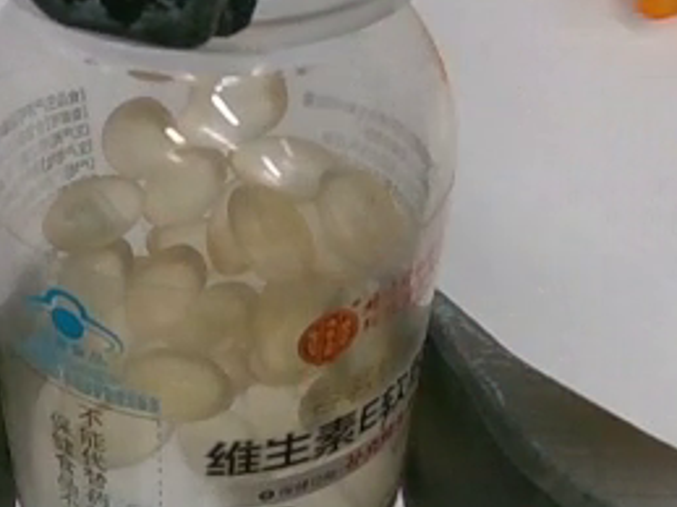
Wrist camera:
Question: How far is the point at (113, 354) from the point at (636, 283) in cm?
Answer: 25.8 cm

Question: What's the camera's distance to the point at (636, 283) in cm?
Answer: 33.1 cm

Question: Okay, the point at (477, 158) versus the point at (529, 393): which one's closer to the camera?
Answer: the point at (529, 393)

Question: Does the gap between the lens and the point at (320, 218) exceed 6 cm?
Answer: yes

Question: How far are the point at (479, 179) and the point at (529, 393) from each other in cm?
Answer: 24.8 cm

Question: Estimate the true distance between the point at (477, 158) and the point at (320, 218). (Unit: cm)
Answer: 25.6 cm

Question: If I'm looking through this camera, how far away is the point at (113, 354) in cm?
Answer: 10.0 cm

